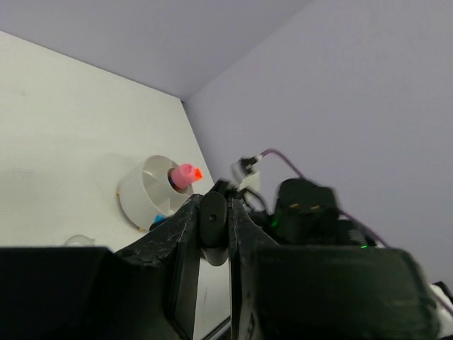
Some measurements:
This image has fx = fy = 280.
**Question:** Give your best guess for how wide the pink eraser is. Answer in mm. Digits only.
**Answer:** 51

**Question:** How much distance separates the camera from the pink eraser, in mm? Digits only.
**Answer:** 542

